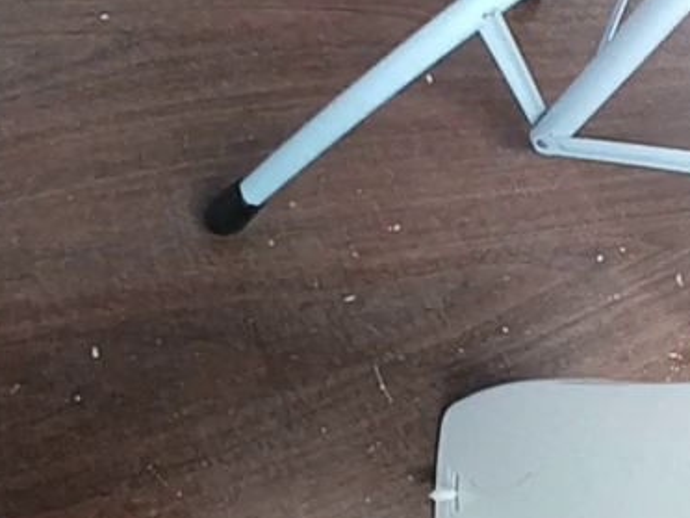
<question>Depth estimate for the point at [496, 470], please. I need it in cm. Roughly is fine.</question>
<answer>23 cm or so.</answer>
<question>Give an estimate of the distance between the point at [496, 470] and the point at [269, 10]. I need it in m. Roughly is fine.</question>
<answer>Around 0.29 m, point to point.</answer>
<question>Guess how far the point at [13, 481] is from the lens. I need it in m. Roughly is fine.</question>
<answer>0.22 m or so.</answer>
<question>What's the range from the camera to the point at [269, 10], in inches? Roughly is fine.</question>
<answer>Around 14 in.</answer>
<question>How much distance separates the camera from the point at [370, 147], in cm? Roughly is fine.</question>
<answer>Its depth is about 34 cm.</answer>
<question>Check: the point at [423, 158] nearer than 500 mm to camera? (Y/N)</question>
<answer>Y</answer>
